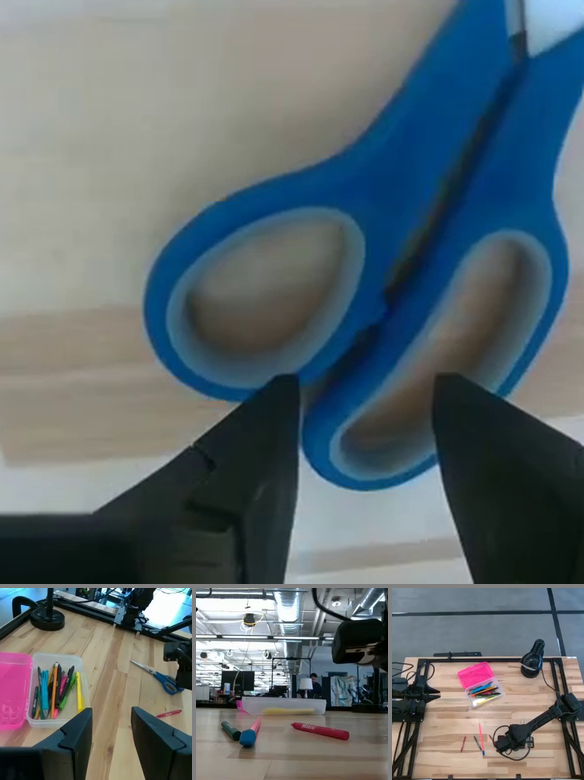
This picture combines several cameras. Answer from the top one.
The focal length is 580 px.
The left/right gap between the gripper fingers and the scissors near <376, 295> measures 0.2 cm right.
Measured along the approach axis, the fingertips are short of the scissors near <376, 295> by 1.1 cm.
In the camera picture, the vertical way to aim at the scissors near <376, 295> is up.
